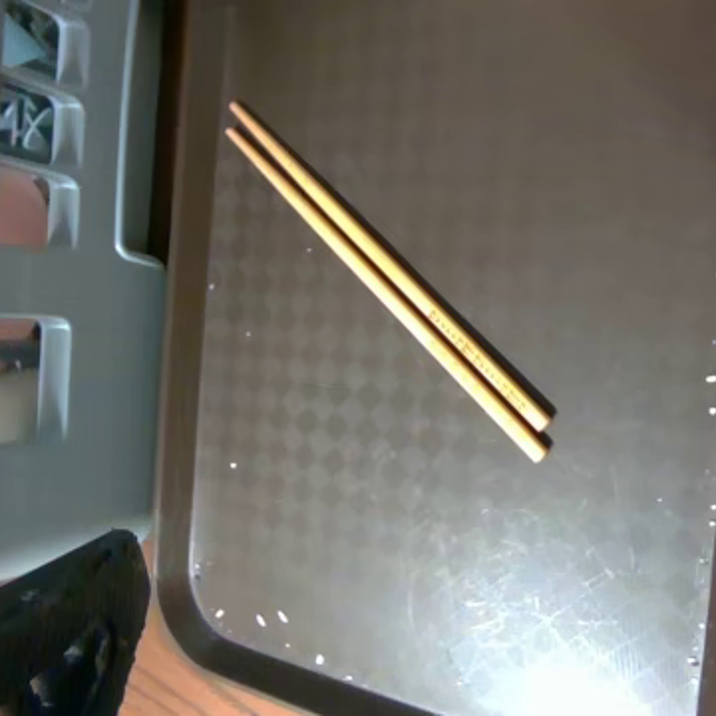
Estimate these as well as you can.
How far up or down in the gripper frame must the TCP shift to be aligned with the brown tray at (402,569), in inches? down: 6.0 in
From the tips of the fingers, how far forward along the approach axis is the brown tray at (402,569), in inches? approximately 6.6 in
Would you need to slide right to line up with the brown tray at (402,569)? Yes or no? no
